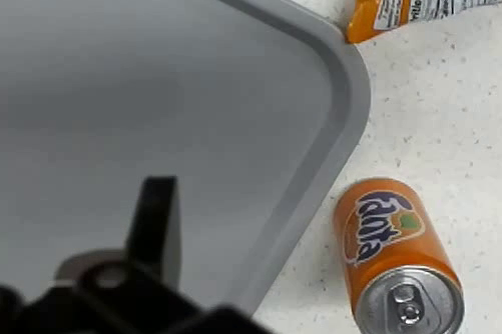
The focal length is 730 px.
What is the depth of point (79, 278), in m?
0.114
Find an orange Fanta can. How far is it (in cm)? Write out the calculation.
Pixel: (393, 238)
Endpoints: (345, 275), (446, 255)
Apparent size = √((446 − 345)² + (275 − 255)²) = 103 px
Physical size ≈ 5.2 cm
Depth = focal length × physical size ÷ apparent size = 730 × 5.2 ÷ 103 = 36.9 cm
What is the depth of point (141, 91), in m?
0.435
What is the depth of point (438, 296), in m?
0.362
